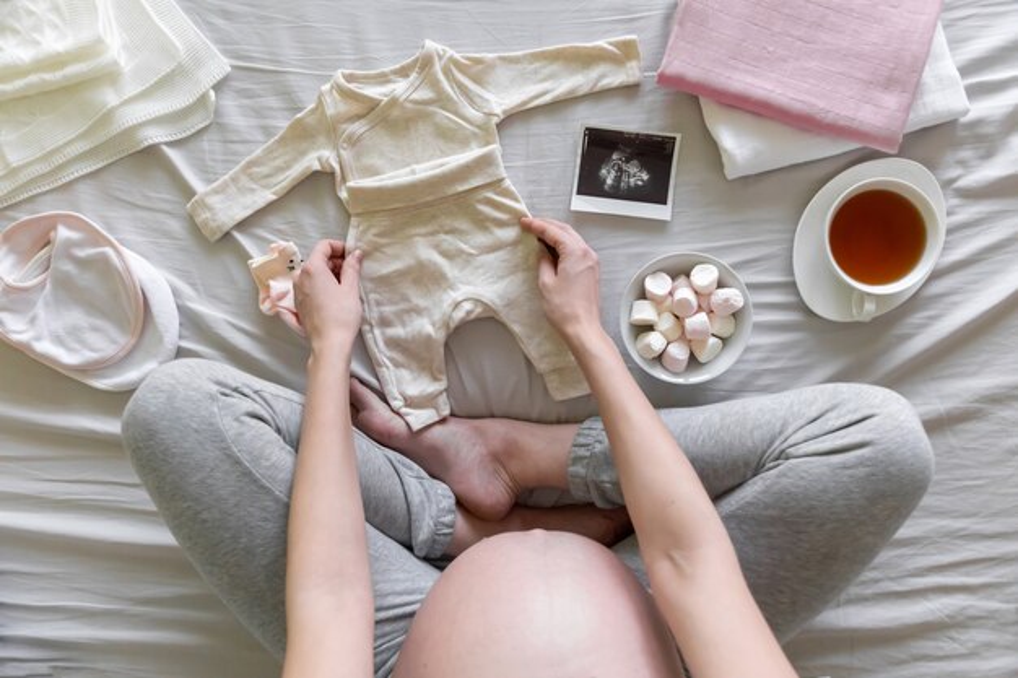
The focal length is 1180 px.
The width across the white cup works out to 0.103 m.
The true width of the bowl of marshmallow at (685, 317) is 0.119 m.
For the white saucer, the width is 0.158 m.
